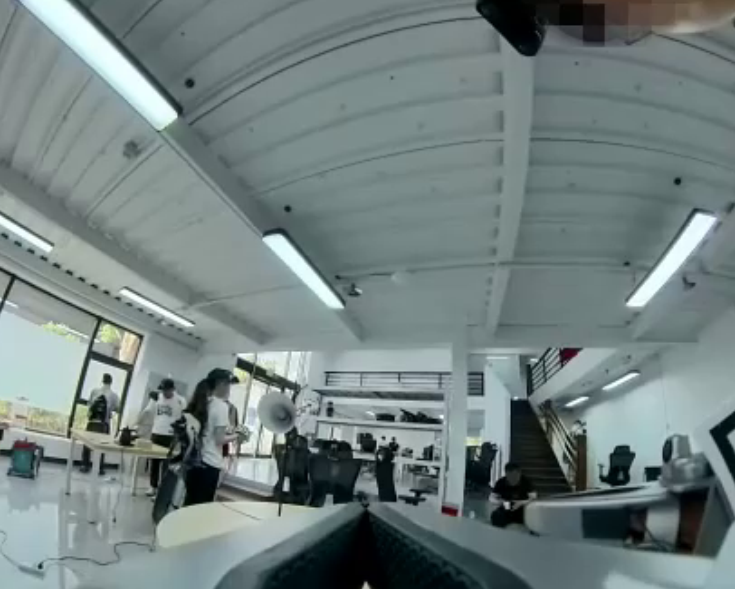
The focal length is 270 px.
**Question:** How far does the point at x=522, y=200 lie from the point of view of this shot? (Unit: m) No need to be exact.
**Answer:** About 1.5 m.

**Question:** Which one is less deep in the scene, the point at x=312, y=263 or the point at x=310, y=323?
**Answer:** The point at x=312, y=263, it seems.

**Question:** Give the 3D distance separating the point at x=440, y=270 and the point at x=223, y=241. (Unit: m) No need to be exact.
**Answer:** Around 1.9 m.

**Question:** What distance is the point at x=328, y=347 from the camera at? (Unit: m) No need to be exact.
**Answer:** It's about 3.8 m away.

